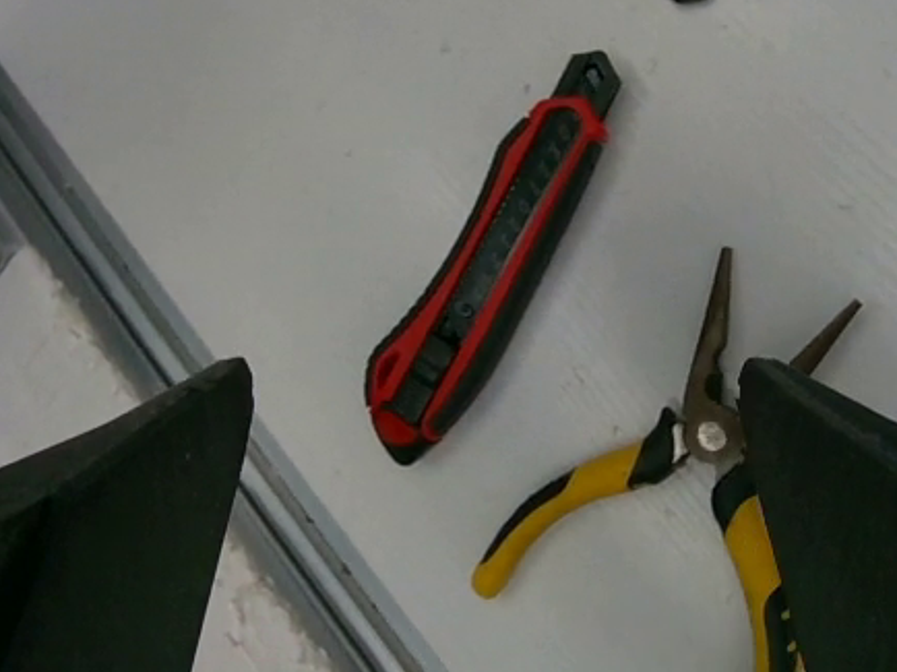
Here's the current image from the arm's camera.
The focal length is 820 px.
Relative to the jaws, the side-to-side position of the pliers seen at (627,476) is 4.3 cm right.
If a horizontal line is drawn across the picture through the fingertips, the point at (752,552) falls below it.
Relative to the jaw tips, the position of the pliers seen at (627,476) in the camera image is lower.
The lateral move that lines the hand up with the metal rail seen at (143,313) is 15.6 cm left.
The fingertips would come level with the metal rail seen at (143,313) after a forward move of 13.9 cm.
